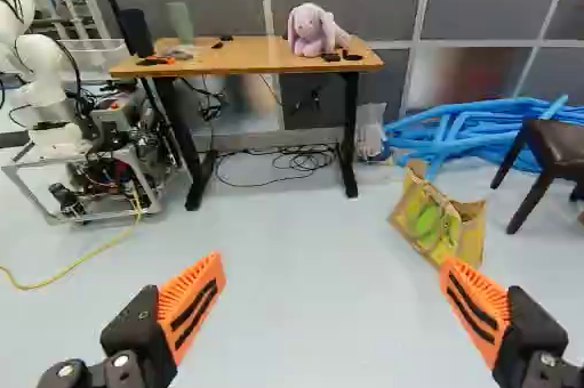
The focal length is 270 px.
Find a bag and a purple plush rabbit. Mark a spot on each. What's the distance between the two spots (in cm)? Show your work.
Bag: at (444, 227), depth ≈ 114.7 cm
Purple plush rabbit: at (314, 33), depth ≈ 110.9 cm
Offset across the image ≈ 95.9 cm
Depth offset = 114.7 - 110.9 = 3.8 cm
Total distance = sqrt(offset across the image^2 + depth offset^2) = sqrt(95.9^2 + 3.8^2) = 96.0 cm
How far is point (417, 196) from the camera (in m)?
1.264
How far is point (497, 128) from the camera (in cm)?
184.5
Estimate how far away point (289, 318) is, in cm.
102.8
